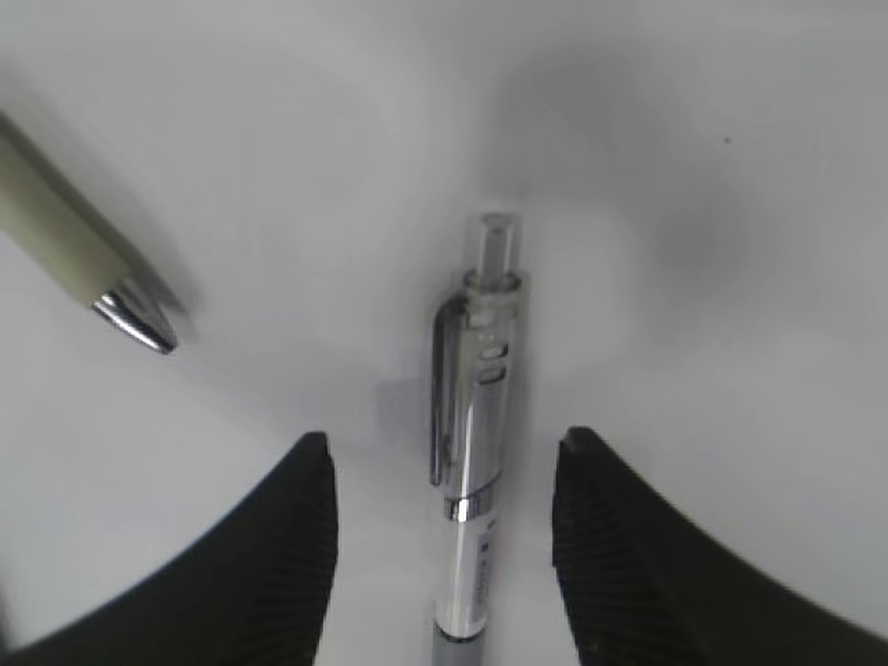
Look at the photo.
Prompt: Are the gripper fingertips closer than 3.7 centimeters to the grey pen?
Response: yes

